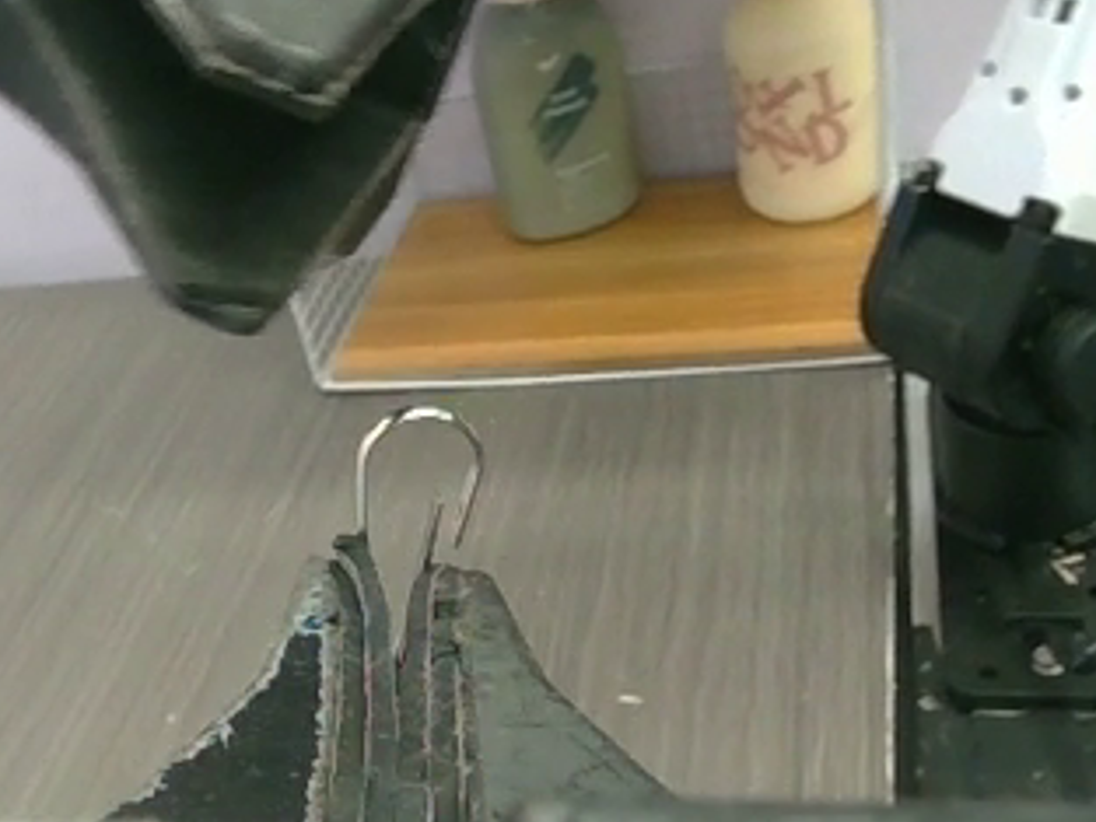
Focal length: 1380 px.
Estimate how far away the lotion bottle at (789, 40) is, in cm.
69.9
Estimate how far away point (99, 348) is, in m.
0.864
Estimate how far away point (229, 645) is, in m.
0.607
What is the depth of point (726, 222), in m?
0.771
